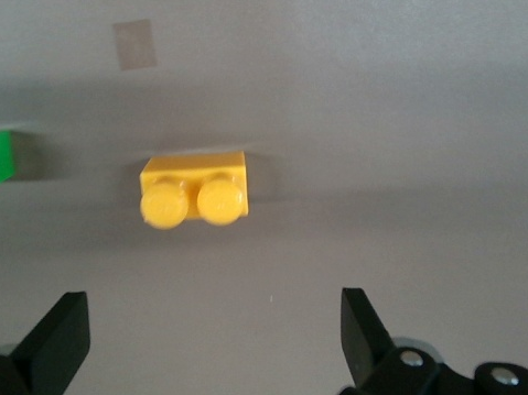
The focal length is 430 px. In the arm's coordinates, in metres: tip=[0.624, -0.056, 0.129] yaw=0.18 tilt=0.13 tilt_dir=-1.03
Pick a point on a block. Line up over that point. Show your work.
Block: pixel (200, 186)
Spot straight below the gripper: (219, 219)
Gap right in the picture ≈ -0.011 m
Gap up in the picture ≈ 0.014 m
Picture right, in the arm's axes = (cos(yaw), sin(yaw)) = (cos(0.18), sin(0.18)) = (0.984, 0.179)
Picture up, in the arm's axes = (-sin(yaw), cos(yaw)) = (-0.179, 0.984)
Move = gap right × picture right + gap up × picture up = -0.011 × (0.984, 0.179) + 0.014 × (-0.179, 0.984) = (-0.013, 0.012) m
Target = tip + move = (0.624, -0.056) + (-0.013, 0.012) = (0.611, -0.044) m
Distance to move = √((-0.013)² + 0.012²) = 0.018 m
Lined up already (within 0.02 m)? 0.018 < 0.02, so yes
